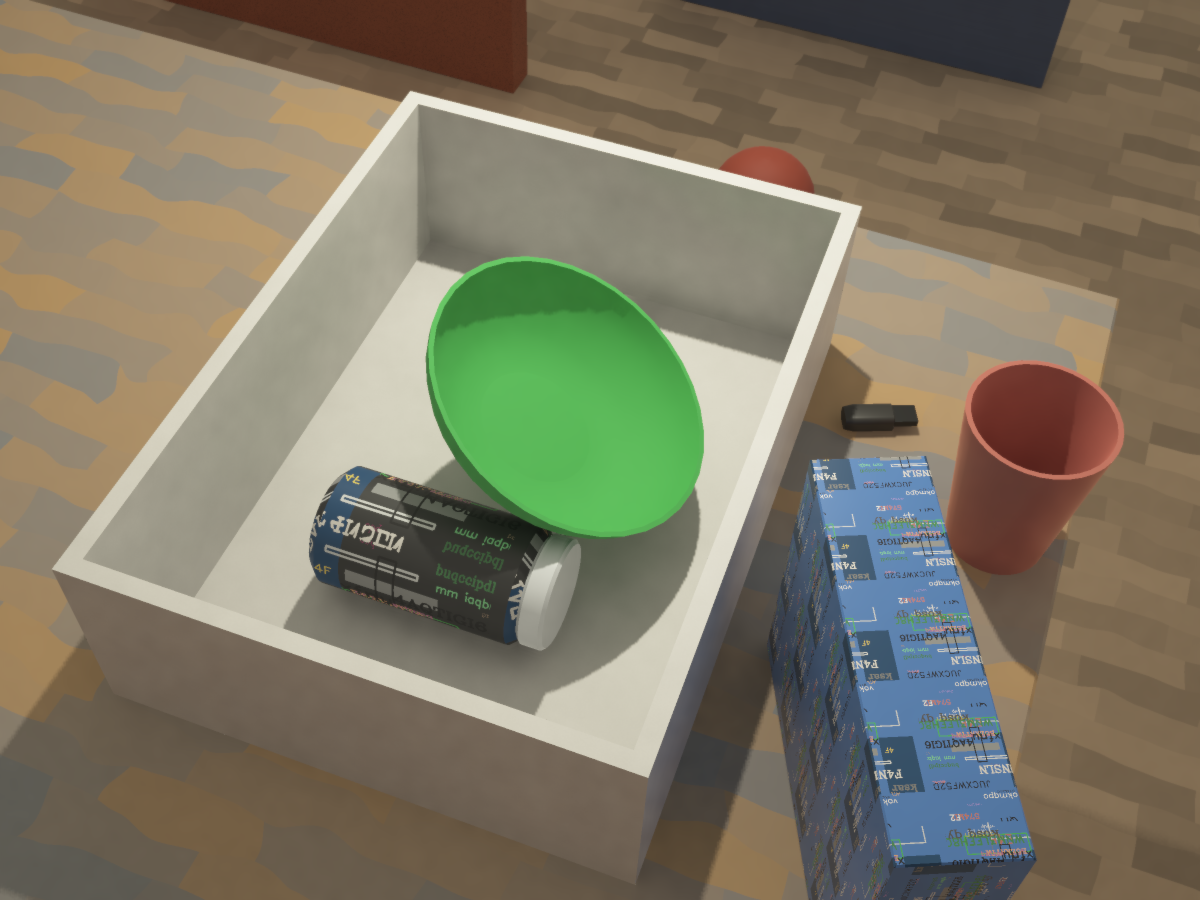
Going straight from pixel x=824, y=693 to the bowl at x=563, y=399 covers two hundred sixty-six millimetres.
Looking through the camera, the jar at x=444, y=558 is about seven hundred thirty-three millimetres away.
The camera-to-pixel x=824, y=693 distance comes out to six hundred thirty-eight millimetres.
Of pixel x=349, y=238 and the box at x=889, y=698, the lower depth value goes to the box at x=889, y=698.
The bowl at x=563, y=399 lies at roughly eight hundred twenty-four millimetres from the camera.
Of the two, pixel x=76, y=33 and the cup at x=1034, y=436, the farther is pixel x=76, y=33.
